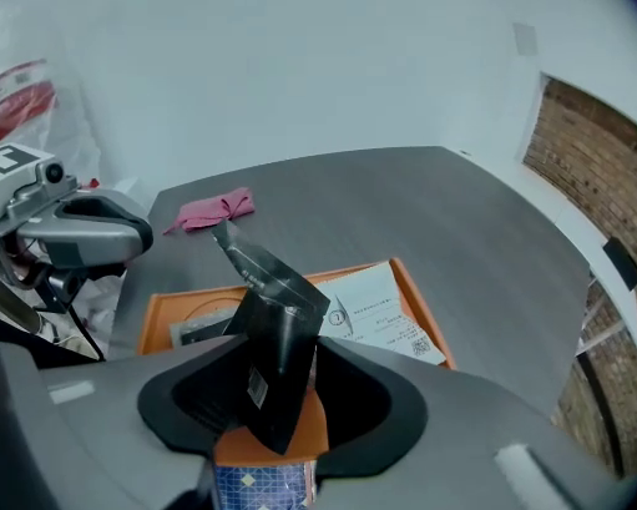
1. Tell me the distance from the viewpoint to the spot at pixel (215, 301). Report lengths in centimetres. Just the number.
15.3
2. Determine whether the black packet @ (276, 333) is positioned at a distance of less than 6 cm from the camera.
no
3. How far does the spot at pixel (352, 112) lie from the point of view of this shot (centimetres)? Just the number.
51.1
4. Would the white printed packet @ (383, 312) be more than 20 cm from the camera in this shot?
no
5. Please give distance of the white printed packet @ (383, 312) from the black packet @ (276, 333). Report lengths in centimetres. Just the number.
8.4
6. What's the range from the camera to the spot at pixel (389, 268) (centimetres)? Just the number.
16.6
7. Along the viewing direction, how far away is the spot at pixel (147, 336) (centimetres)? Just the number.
11.5
